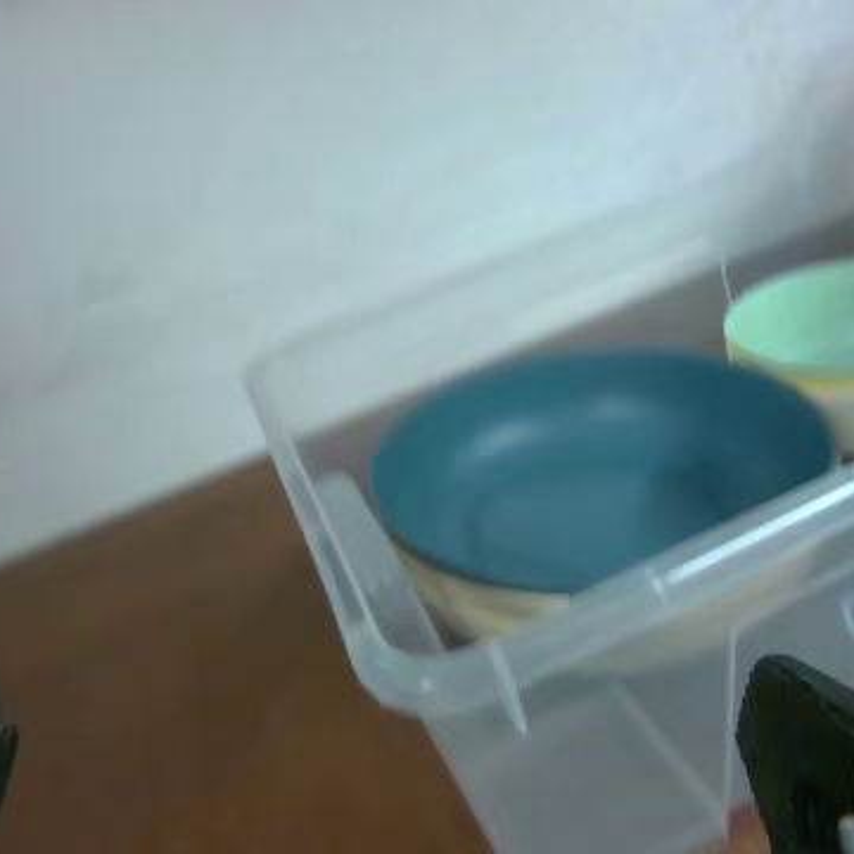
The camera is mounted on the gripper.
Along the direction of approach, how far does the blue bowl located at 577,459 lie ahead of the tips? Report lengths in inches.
11.8 in.
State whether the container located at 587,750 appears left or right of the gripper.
Right.
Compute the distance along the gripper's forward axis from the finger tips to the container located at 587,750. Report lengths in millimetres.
142 mm.
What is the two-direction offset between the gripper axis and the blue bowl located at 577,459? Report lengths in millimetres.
107 mm right and 128 mm down.
